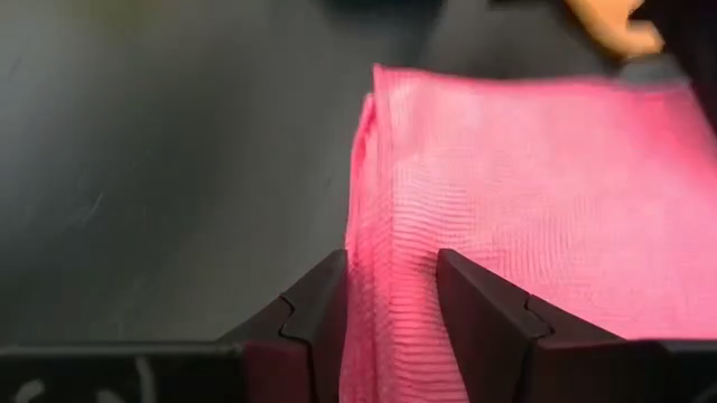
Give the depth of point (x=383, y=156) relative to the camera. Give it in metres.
The camera is 0.127 m from point (x=383, y=156).
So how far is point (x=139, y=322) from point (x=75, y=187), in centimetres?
roughly 5.8 cm
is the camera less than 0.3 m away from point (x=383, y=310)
Yes.
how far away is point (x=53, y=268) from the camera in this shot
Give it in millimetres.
Roughly 112 mm.
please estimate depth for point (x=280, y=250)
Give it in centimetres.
Estimated at 11.9 cm.
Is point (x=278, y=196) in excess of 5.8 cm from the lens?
Yes.
